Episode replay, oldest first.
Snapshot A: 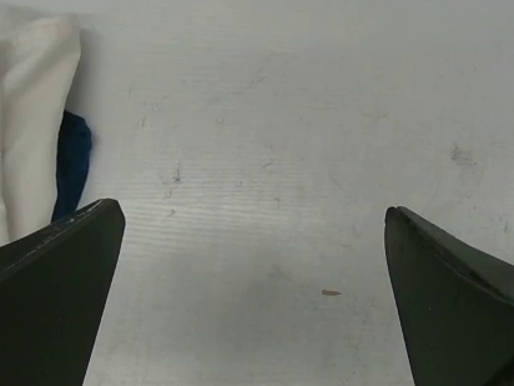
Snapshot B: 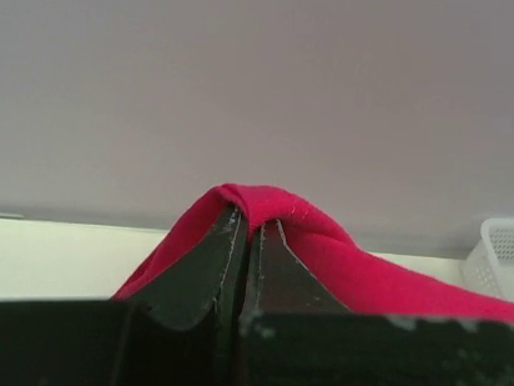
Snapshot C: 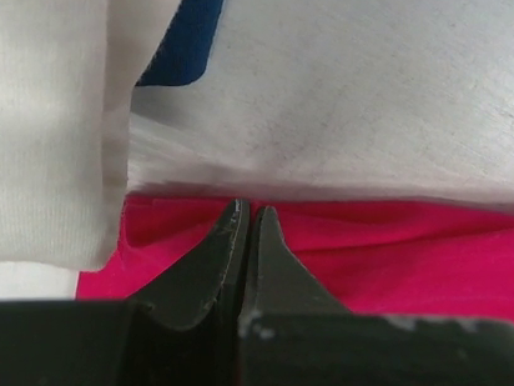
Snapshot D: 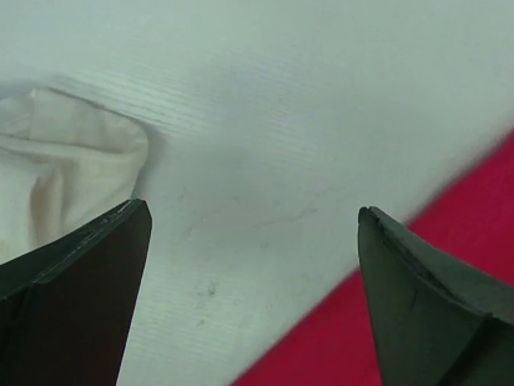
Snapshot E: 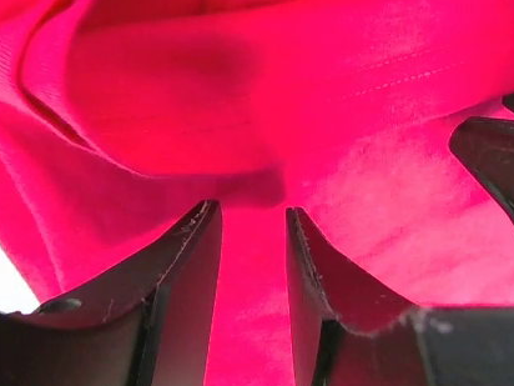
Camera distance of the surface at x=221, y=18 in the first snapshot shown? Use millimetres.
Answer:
332
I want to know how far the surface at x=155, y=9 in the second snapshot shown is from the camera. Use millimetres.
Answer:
358
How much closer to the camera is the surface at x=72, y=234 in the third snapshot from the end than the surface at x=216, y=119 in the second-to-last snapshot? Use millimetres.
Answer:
227
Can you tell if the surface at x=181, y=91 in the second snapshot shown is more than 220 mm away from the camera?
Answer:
Yes
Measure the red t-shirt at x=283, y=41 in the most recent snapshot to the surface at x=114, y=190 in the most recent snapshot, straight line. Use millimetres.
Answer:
64
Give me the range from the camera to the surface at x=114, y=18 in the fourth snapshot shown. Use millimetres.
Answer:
309
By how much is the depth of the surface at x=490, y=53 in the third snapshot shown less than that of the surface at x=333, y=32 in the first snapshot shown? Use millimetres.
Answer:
207
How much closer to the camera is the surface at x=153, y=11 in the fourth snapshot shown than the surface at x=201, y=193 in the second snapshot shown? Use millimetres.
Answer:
291
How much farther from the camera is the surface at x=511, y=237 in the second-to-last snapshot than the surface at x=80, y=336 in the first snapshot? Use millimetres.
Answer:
213
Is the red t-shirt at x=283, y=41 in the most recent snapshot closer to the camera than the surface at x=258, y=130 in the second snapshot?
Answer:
Yes
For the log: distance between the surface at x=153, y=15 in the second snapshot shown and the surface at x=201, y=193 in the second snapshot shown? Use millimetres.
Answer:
273
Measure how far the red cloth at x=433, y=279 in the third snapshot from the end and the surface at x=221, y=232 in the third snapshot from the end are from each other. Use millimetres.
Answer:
115
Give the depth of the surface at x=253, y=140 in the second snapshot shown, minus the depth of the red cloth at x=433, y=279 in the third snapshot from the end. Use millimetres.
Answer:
323
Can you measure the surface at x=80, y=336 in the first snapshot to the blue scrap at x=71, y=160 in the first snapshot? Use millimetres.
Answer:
204
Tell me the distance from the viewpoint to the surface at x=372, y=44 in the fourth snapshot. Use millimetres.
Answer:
324
